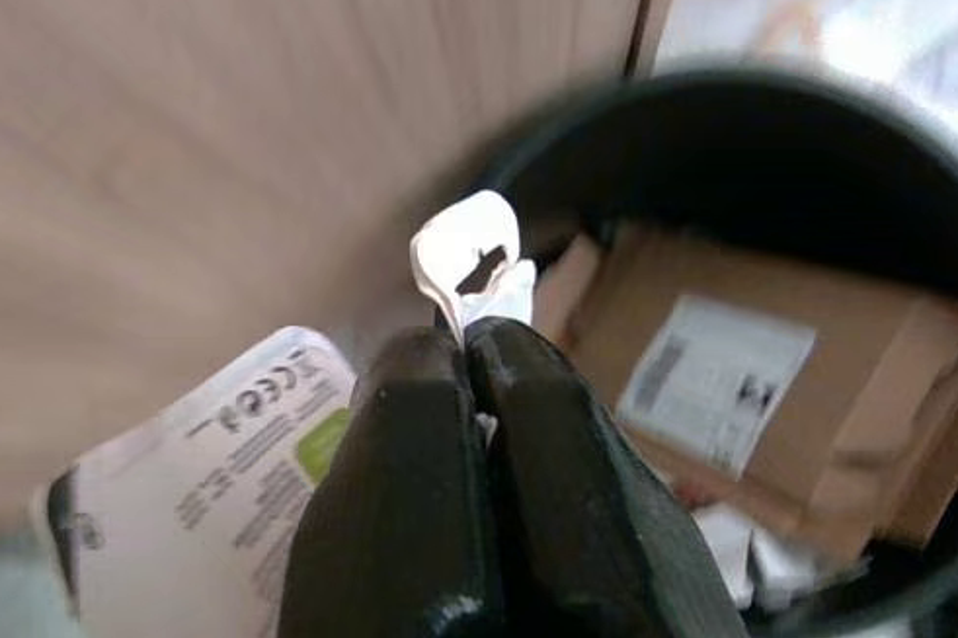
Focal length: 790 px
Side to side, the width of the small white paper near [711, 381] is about 8.0 cm.
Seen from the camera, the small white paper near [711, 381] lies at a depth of 45.4 cm.
